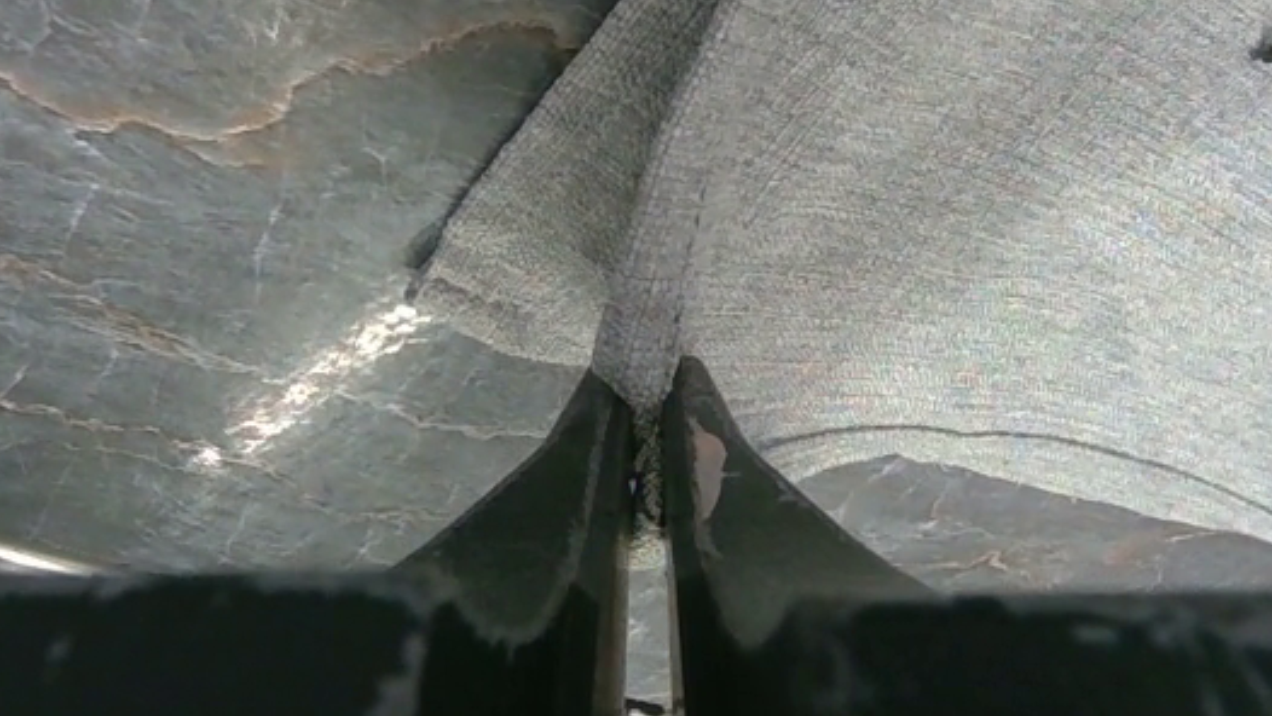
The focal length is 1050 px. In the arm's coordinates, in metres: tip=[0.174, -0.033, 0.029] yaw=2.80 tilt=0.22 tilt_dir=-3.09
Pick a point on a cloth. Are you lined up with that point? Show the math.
Cloth: at (1094, 131)
Going straight down, the gripper lands at: (631, 318)
Error right in the image ≈ 0.077 m
Error up in the image ≈ 0.014 m
Image right, in the arm's axes = (cos(yaw), sin(yaw)) = (cos(2.80), sin(2.80)) = (-0.942, 0.335)
Image up, in the arm's axes = (-sin(yaw), cos(yaw)) = (-0.335, -0.942)
Move = error right * image right + error up * image up = 0.077 * (-0.942, 0.335) + 0.014 * (-0.335, -0.942) = (-0.077, 0.013) m
New position = tip + move = (0.174, -0.033) + (-0.077, 0.013) = (0.097, -0.020) m
Length of the move = sqrt((-0.077)^2 + 0.013^2) = 0.078 m
Lined up (within 0.02 m)? 0.078 >= 0.02, so no
